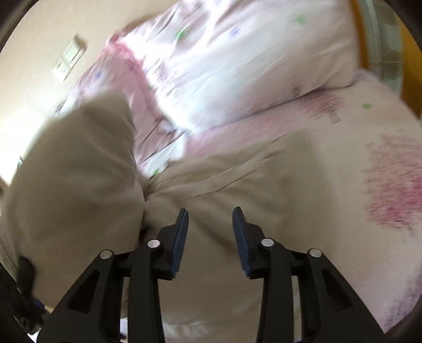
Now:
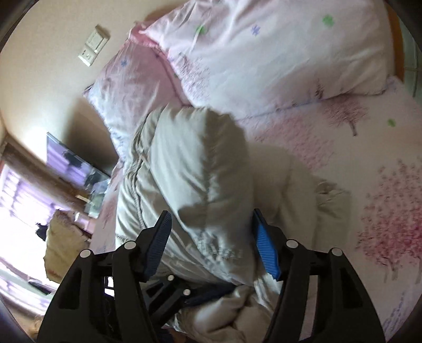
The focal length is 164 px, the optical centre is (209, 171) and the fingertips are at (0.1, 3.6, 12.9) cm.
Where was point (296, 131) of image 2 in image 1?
[279, 128]
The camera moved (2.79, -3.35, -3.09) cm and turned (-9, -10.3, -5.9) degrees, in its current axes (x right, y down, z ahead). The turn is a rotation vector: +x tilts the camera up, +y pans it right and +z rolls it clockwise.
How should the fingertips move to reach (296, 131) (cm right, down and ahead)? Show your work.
Same point in image 1: (279, 128)
Lens distortion: too large to triangulate
Estimated depth ≈ 27.9 cm
Right of the camera ≈ 16.9 cm
Down from the camera ≈ -7.7 cm
Offset = (right, down, depth) - fingertips = (16.9, -7.7, 27.9) - (0.1, 3.6, 12.9) = (16.8, -11.3, 15.0) cm
Between the fingers? no
